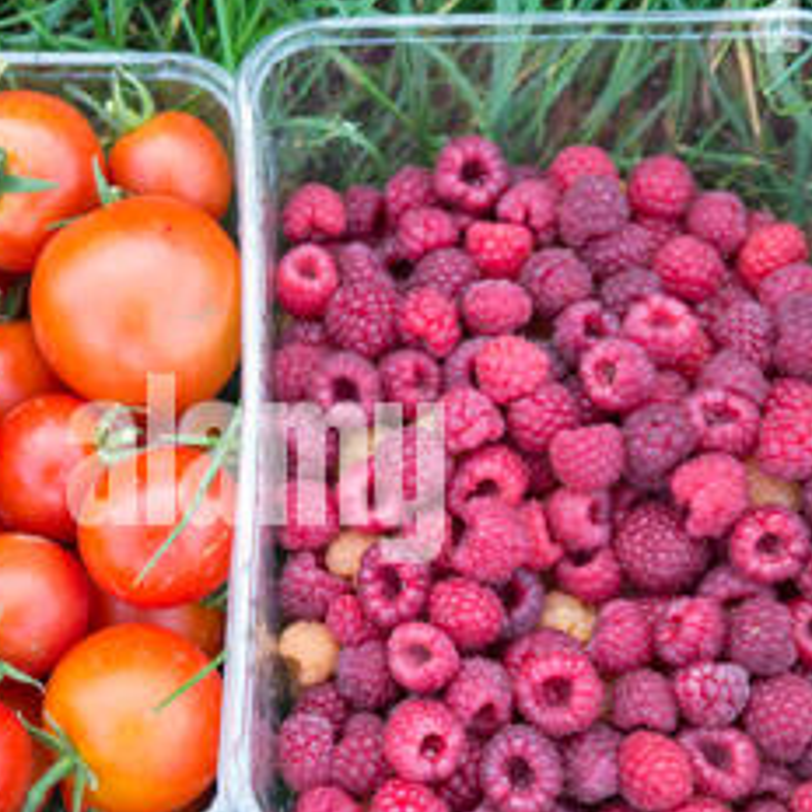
How far is the red tomato @ (141,302) from where the picture was taken (mm)? -> Maybe 506 mm.
Tell me the width of the red tomato @ (141,302) in the real world. Use mm. -> I'd put it at 50 mm.
How far is the container of raspberries @ (586,467) to the raspberry @ (519,771) (mm)? -> I get 76 mm.
